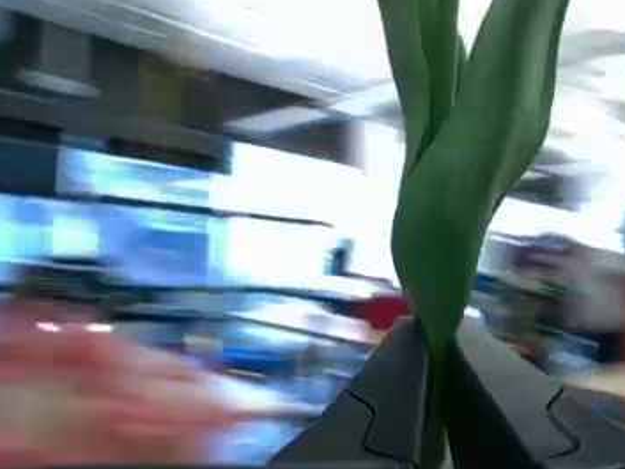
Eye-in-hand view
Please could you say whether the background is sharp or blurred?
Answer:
Blurred, as if by motion.
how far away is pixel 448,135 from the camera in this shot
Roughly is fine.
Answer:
0.1 m
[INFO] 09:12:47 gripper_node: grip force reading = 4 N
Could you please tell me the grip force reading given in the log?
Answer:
4 N
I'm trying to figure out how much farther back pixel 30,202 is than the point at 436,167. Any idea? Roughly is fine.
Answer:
4.1 m
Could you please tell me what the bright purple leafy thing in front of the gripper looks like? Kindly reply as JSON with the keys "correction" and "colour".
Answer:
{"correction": "The leafy thing in front of the gripper is not purple.", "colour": "green"}
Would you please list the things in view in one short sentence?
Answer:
There are long green leaf-like strips, dark gripper fingers, a blurry pinkish shape at the lower left, and a blurred room with bright panels behind.
